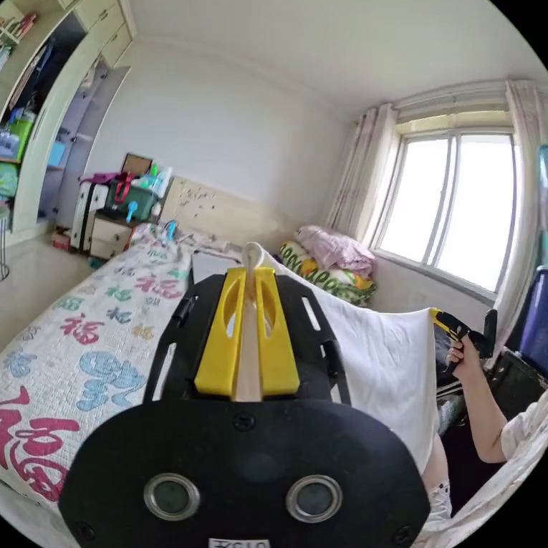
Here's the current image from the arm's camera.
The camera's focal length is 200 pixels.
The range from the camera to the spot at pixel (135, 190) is one hundred seventy-five centimetres.
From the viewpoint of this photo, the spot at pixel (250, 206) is two hundred sixty-two centimetres away.
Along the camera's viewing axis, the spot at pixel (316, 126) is two hundred sixty-two centimetres out.
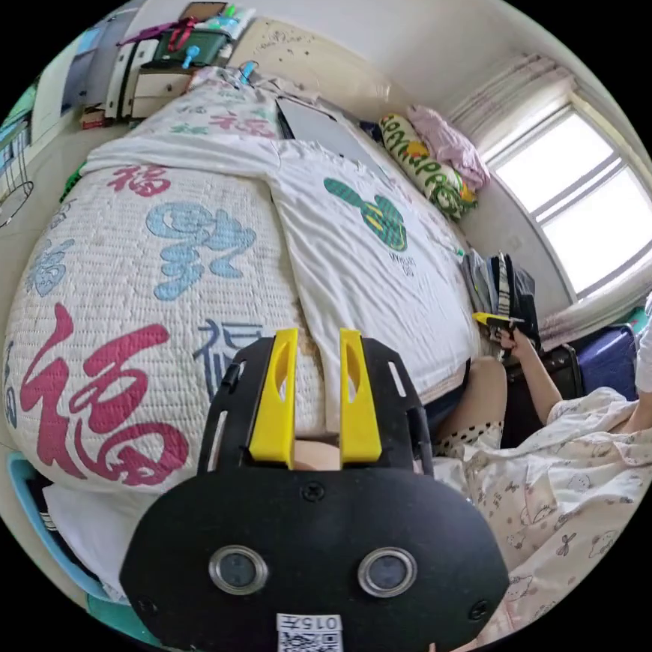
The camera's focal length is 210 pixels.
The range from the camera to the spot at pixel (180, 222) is twenty-six centimetres.
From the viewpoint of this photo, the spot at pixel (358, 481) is five centimetres away.
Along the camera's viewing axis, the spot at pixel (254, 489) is four centimetres out.
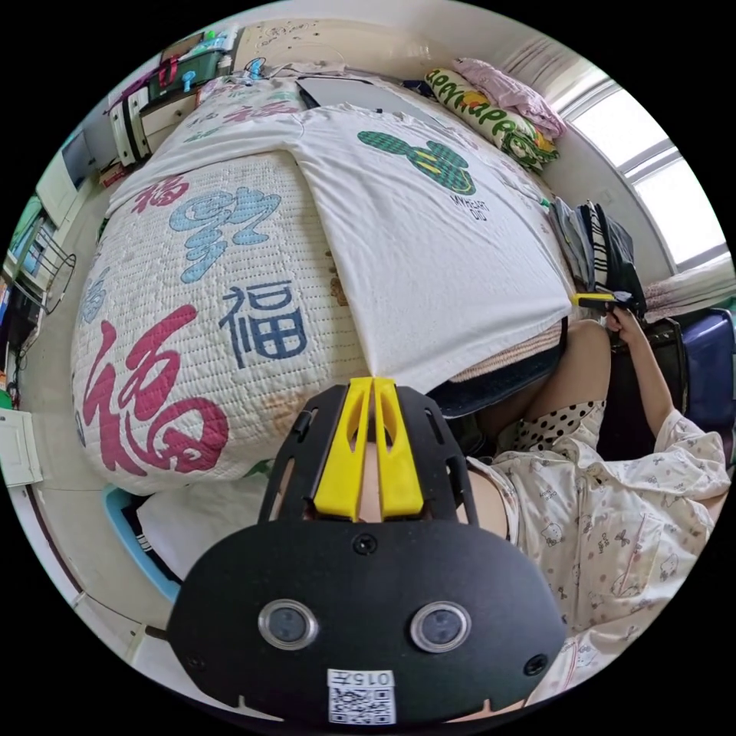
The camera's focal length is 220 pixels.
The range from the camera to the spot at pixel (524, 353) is thirty-five centimetres.
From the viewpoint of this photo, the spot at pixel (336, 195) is twenty-seven centimetres away.
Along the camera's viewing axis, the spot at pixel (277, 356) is twenty-one centimetres out.
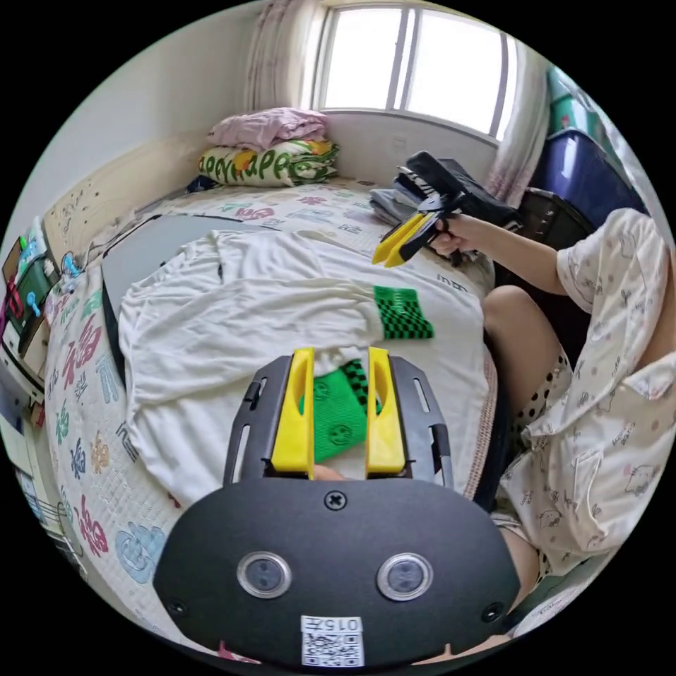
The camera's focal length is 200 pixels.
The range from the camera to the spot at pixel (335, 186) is one hundred seventeen centimetres.
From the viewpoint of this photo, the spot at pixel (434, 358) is thirty-one centimetres away.
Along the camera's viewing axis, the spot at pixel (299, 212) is seventy-three centimetres out.
